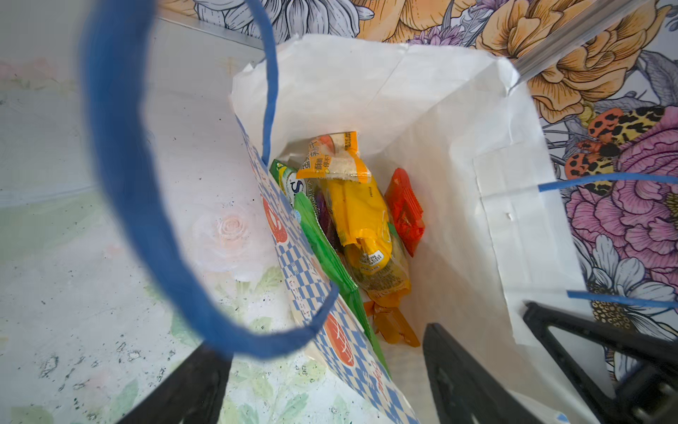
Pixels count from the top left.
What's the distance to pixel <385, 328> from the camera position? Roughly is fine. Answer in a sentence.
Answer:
The camera depth at pixel <385, 328> is 32 cm.
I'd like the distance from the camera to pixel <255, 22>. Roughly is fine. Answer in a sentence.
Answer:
Seen from the camera, pixel <255, 22> lies at a depth of 45 cm.
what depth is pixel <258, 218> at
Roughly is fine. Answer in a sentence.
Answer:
Measured from the camera, pixel <258, 218> is 37 cm away.
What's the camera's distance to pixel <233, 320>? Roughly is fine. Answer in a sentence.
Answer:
Pixel <233, 320> sits 32 cm from the camera.
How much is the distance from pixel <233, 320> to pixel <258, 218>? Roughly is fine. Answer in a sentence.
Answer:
The 3D distance between pixel <233, 320> and pixel <258, 218> comes to 13 cm.
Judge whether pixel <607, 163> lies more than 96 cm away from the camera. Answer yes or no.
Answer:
No.
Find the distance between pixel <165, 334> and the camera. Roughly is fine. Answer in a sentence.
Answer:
From the look of it, pixel <165, 334> is 29 cm from the camera.
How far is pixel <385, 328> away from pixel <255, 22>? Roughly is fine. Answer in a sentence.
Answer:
The direct distance between pixel <385, 328> and pixel <255, 22> works out to 54 cm.
